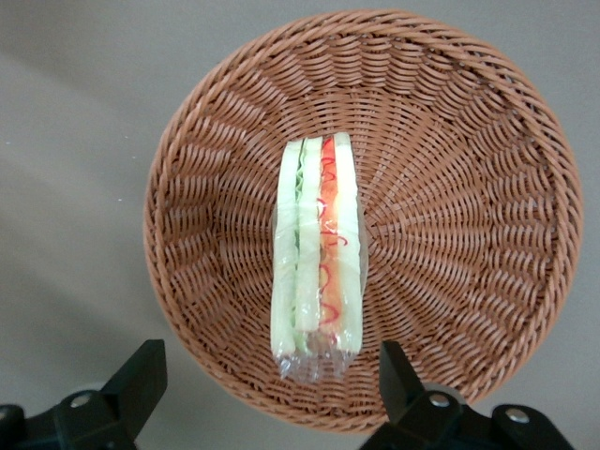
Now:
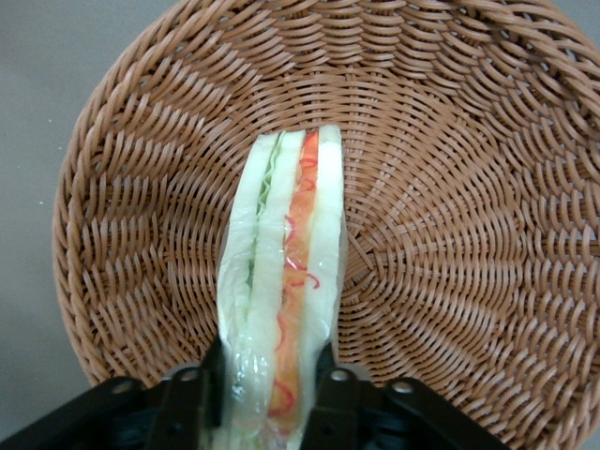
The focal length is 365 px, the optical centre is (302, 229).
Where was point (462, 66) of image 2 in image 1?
[435, 85]
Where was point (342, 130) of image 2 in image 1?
[350, 135]
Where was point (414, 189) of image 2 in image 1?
[405, 176]
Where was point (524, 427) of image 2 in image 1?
[492, 348]
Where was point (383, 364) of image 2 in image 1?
[388, 311]
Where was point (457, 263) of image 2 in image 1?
[439, 231]
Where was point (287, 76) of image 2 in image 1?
[306, 96]
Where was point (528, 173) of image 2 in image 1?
[489, 161]
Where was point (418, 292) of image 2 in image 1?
[411, 254]
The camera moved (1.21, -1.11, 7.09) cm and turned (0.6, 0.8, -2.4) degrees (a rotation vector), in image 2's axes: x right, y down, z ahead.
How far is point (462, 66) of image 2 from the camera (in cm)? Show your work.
In image 1: (435, 85)
Lens distortion: small
With the camera's turn undone = (435, 85) rotated by (-0.6, -0.8, 2.4) degrees = (435, 96)
Disparity in y = 96 - 66 = 30 px
Pixels from centre = 96 - 229 = -133 px
Depth = (focal length * move down - pixels from centre * move ahead) / disparity = (365 * (-1.11) - (-133) * 7.09) / 30 = (-405.15 - (-942.97)) / 30 = 537.82 / 30 = 17.9 cm
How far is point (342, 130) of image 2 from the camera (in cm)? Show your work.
In image 1: (350, 135)
Lens distortion: small
With the camera's turn undone = (350, 135) rotated by (-0.6, -0.8, 2.4) degrees = (349, 141)
Disparity in y = 141 - 130 = 11 px
Pixels from centre = 141 - 229 = -88 px
Depth = (focal length * move down - pixels from centre * move ahead) / disparity = (365 * (-1.11) - (-88) * 7.09) / 11 = (-405.15 - (-623.92)) / 11 = 218.77 / 11 = 19.9 cm
